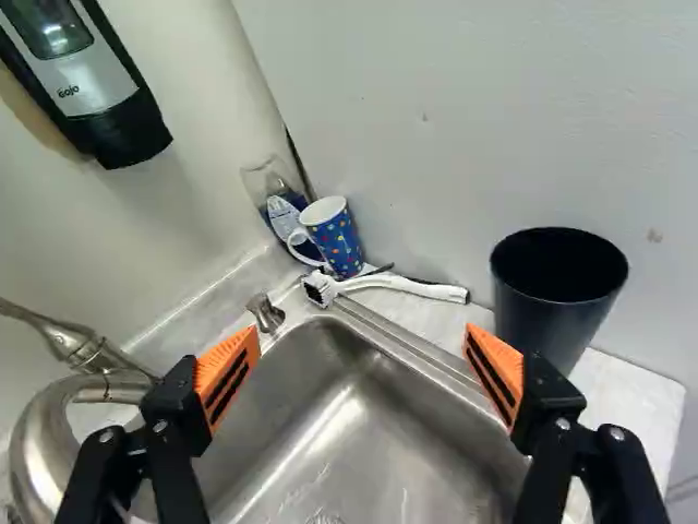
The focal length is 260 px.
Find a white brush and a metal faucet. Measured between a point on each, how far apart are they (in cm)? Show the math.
White brush: pixel (321, 288), depth ≈ 45.6 cm
Metal faucet: pixel (269, 317), depth ≈ 47.5 cm
Gap in the image plane ≈ 11.0 cm
Depth gap = 47.5 - 45.6 = 1.9 cm
Total distance = sqrt(gap in the image plane^2 + depth gap^2) = sqrt(11.0^2 + 1.9^2) = 11.2 cm
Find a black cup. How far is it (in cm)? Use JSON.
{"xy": [561, 277], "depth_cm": 24.0}
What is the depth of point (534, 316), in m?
0.196
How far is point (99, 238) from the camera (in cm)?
37.4
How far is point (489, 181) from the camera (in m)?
0.265
